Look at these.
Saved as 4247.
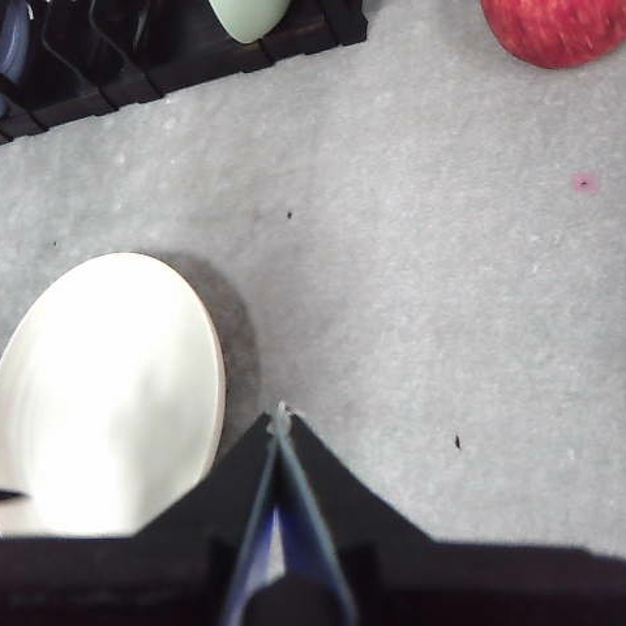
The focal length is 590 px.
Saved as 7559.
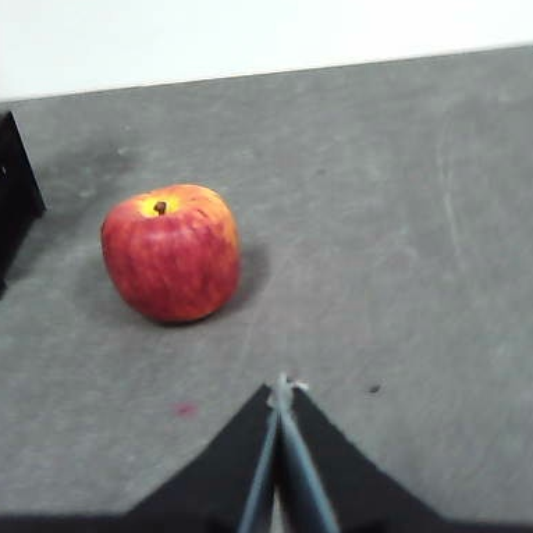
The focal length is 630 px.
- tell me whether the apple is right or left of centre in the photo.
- Left
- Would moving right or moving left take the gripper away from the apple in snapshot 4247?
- Left
